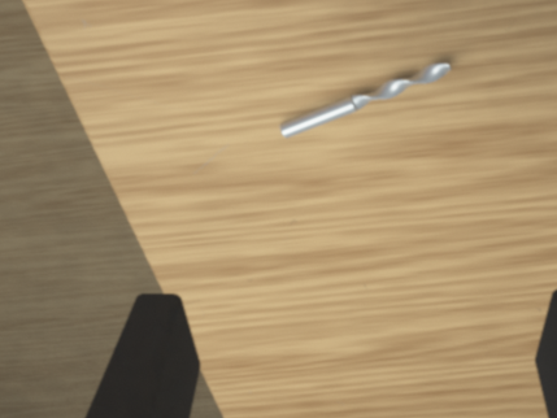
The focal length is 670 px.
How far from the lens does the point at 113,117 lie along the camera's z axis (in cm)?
24.5

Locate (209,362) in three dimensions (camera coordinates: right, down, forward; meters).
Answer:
(-0.033, 0.077, 0.350)

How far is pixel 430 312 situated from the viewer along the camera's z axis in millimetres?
314

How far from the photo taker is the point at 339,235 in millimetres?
281

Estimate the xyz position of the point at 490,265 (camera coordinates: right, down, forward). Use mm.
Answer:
(93, 25, 289)

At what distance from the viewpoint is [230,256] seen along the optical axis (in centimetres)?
29.3

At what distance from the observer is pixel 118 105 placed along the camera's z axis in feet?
0.792

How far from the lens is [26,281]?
50.76 inches

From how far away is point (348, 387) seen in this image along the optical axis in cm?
36.2

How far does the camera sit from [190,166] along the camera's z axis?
0.259 m

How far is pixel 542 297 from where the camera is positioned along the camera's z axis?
0.303 m

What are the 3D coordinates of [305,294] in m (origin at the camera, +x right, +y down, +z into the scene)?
(0.013, 0.039, 0.309)
